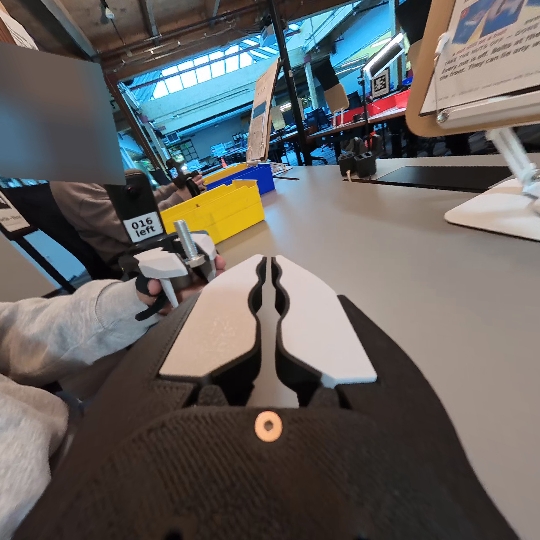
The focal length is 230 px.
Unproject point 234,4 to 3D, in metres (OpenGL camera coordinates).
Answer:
(-0.728, 5.474, -4.674)

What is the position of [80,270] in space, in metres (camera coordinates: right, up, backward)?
(-3.154, -0.012, -3.767)

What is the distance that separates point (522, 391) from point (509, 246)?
0.594ft

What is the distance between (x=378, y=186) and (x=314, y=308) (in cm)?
56.7

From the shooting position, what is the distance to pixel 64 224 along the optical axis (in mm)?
951

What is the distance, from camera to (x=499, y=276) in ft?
0.74

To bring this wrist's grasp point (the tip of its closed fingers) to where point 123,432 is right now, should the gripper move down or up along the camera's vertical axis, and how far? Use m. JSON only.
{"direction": "down", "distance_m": 0.045}

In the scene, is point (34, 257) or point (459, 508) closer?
point (459, 508)

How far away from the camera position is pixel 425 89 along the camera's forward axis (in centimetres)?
28.0

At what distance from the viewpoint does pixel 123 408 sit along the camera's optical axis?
57 millimetres

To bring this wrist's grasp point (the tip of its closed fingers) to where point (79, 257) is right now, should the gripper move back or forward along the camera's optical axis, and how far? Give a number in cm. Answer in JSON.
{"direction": "forward", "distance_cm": 82.4}

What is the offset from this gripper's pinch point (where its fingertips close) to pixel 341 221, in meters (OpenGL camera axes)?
(0.144, 0.090, -0.310)

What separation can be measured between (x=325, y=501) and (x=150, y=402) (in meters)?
0.04

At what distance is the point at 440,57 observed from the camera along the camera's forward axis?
263mm

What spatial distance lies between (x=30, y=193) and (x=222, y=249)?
93.1 centimetres

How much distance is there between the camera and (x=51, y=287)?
3368mm

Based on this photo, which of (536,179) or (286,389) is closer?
(286,389)

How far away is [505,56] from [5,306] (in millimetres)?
653

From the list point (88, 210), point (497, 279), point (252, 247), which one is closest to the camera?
point (497, 279)

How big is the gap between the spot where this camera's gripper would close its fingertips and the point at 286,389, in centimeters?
12.8

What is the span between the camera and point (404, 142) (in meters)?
2.32

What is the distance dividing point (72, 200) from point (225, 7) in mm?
6353

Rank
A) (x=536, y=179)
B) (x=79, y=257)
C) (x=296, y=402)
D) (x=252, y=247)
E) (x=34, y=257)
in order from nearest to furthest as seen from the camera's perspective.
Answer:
(x=296, y=402) < (x=536, y=179) < (x=252, y=247) < (x=34, y=257) < (x=79, y=257)

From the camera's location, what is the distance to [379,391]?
62 millimetres

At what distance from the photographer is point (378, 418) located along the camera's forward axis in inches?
2.20

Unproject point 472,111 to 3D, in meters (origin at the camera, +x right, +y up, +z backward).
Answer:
(0.204, 0.159, -0.228)

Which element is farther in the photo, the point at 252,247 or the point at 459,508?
the point at 252,247
